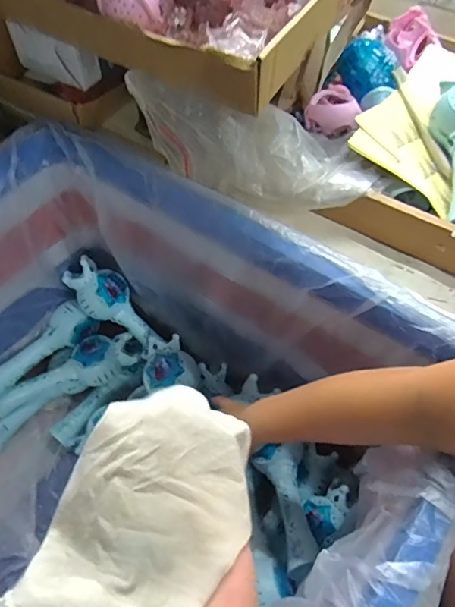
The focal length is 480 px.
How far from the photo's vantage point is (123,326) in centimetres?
79.2

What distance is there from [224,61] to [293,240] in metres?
0.180

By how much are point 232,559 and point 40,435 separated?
0.608m

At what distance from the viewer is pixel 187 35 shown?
0.437 meters

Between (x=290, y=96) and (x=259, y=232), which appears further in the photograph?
(x=290, y=96)

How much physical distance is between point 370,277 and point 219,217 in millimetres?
174

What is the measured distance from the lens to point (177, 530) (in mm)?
274

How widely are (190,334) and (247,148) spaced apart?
364 millimetres

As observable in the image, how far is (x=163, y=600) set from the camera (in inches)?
9.76

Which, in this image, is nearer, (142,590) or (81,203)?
(142,590)

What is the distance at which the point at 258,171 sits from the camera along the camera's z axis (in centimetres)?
50.3

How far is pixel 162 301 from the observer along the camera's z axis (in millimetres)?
751

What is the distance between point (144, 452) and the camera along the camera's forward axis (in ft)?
0.972

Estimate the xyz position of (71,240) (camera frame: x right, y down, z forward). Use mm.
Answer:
(-245, -98, 760)

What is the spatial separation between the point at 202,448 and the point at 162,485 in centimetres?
3.5

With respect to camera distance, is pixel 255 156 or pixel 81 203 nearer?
pixel 255 156

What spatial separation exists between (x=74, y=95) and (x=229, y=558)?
0.567m

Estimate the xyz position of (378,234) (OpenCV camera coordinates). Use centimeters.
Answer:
(16.6, -7.6, 53.4)

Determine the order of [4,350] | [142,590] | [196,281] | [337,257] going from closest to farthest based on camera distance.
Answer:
[142,590] → [337,257] → [196,281] → [4,350]

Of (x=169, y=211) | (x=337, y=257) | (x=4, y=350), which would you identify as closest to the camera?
(x=337, y=257)

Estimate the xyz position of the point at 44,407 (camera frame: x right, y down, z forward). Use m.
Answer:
(-0.308, 0.175, 0.812)

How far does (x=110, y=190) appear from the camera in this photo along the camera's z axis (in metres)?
0.609

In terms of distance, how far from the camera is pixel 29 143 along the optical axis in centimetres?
60.1
